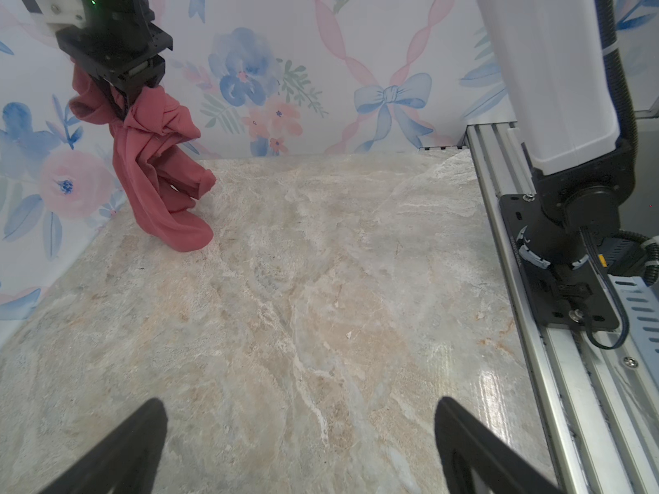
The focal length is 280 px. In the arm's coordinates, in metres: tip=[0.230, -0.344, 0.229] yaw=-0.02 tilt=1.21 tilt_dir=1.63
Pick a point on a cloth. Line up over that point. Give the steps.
Cloth: at (159, 171)
Spot straight below the gripper: (350, 478)
Offset right in the image ≈ -0.246 m
Offset up in the image ≈ 0.364 m
Image right, in the arm's axes = (cos(yaw), sin(yaw)) = (cos(-0.02), sin(-0.02)) = (1.000, -0.020)
Image up, in the arm's axes = (-sin(yaw), cos(yaw)) = (0.020, 1.000)
Move = offset right · image right + offset up · image up = -0.246 · (1.000, -0.020) + 0.364 · (0.020, 1.000) = (-0.239, 0.369) m
New position = tip + move = (0.230, -0.344) + (-0.239, 0.369) = (-0.009, 0.025) m
Length of the move = √((-0.239)² + 0.369²) = 0.440 m
Lined up to begin with (within 0.02 m)? 0.440 ≥ 0.02, so no
